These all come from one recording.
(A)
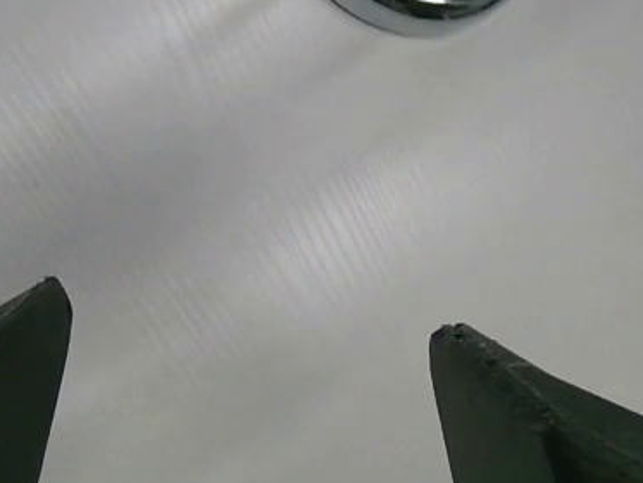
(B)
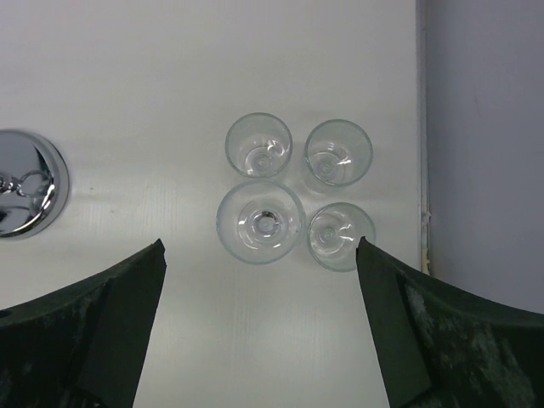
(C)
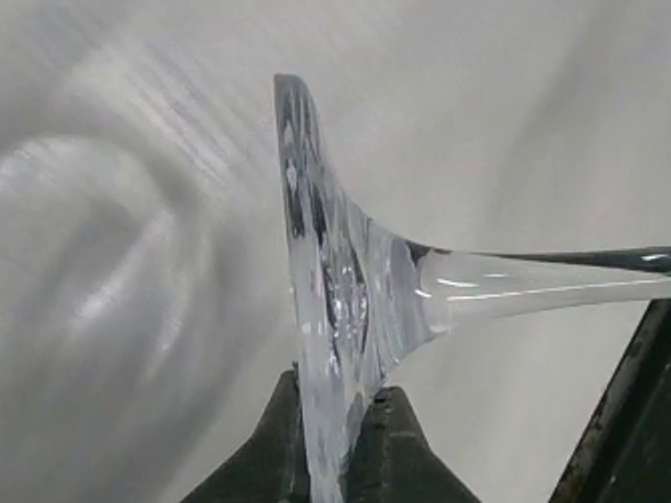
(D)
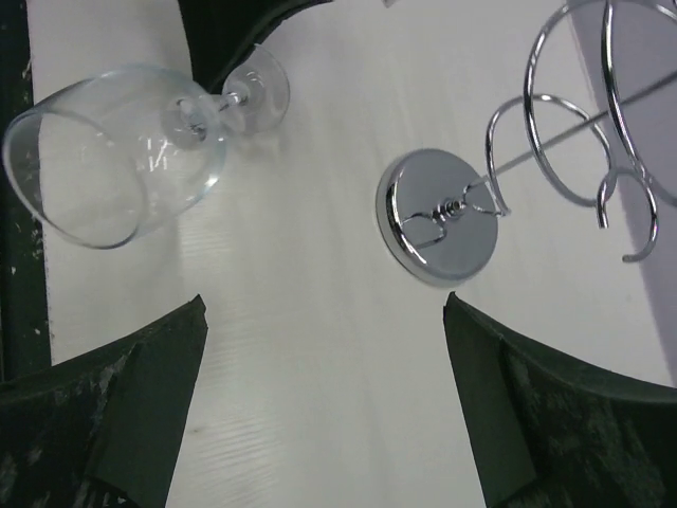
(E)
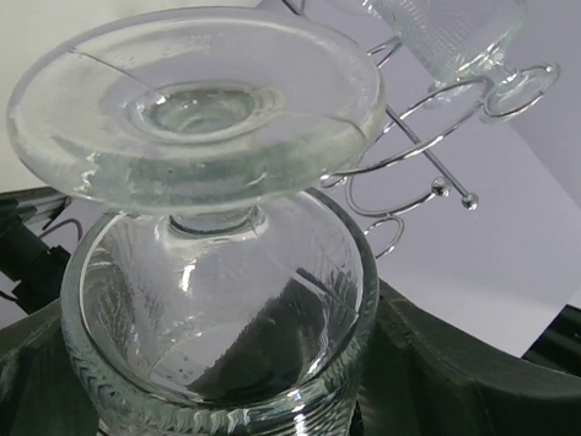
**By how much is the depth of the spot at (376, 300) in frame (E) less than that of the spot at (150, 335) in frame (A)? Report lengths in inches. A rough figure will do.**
6 in.

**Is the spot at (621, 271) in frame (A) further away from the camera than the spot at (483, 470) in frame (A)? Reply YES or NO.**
YES.

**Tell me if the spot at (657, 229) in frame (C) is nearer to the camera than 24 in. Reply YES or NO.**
YES.

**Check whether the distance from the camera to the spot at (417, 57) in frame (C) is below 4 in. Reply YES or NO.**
NO.

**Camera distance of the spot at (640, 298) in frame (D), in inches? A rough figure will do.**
23 in.

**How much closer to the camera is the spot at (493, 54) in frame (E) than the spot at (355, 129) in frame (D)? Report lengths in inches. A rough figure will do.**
5 in.

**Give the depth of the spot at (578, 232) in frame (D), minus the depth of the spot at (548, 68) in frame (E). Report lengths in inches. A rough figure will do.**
9 in.

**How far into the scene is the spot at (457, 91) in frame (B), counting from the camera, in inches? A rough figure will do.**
16 in.

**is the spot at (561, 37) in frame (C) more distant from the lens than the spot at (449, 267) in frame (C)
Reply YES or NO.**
YES.

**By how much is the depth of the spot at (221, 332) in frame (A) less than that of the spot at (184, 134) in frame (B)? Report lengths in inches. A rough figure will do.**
7 in.

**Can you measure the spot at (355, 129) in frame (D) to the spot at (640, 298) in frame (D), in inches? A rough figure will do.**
18 in.

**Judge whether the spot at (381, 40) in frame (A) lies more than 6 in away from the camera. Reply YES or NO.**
YES.

